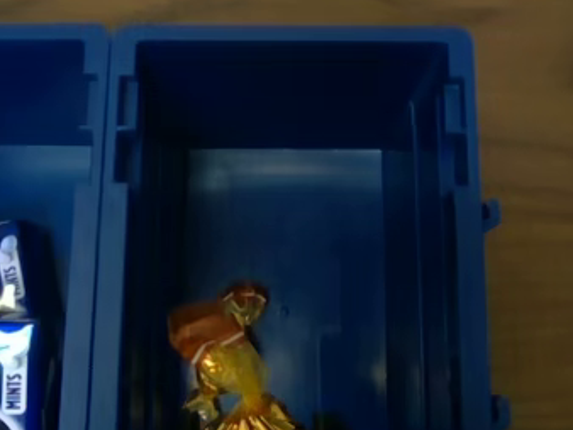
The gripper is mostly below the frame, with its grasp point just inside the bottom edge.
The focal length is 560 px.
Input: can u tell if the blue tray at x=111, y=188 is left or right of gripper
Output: Pretty sure it's left.
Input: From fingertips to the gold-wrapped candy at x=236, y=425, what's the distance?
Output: Approximately 1.4 cm.
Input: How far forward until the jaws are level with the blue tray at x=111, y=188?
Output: About 6.2 cm, forward only.
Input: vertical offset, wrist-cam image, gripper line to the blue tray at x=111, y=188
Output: Offset is 1.7 cm up.
